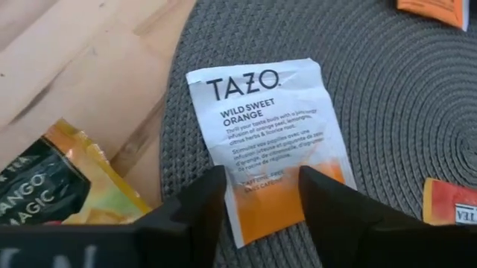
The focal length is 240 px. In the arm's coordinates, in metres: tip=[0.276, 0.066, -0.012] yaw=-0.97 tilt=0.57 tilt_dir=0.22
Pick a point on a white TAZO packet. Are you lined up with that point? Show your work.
White TAZO packet: pixel (268, 120)
Spot straight below the gripper: (262, 178)
Offset right in the picture ≈ 0.000 m
Offset up in the picture ≈ 0.025 m
Picture right, in the arm's axes = (cos(yaw), sin(yaw)) = (cos(-0.97), sin(-0.97)) = (0.565, -0.825)
Picture up, in the arm's axes = (-sin(yaw), cos(yaw)) = (0.825, 0.565)
Move = offset right · picture right + offset up · picture up = 0.000 · (0.565, -0.825) + 0.025 · (0.825, 0.565) = (0.021, 0.014) m
Goal = tip + move = (0.276, 0.066) + (0.021, 0.014) = (0.297, 0.080) m
Length of the move = √(0.021² + 0.014²) = 0.025 m
Lined up (within 0.02 m)? 0.025 ≥ 0.02, so no
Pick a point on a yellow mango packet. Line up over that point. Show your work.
Yellow mango packet: pixel (68, 187)
Spot straight below the gripper: (262, 178)
Offset right in the picture ≈ -0.074 m
Offset up in the picture ≈ -0.002 m
Picture right, in the arm's axes = (cos(yaw), sin(yaw)) = (cos(-0.97), sin(-0.97)) = (0.565, -0.825)
Picture up, in the arm's axes = (-sin(yaw), cos(yaw)) = (0.825, 0.565)
Move = offset right · picture right + offset up · picture up = -0.074 · (0.565, -0.825) + (-0.002) · (0.825, 0.565) = (-0.043, 0.060) m
Goal = tip + move = (0.276, 0.066) + (-0.043, 0.060) = (0.233, 0.126) m
Length of the move = √((-0.043)² + 0.060²) = 0.074 m
Lined up before moving (within 0.02 m)? 0.074 ≥ 0.02, so no
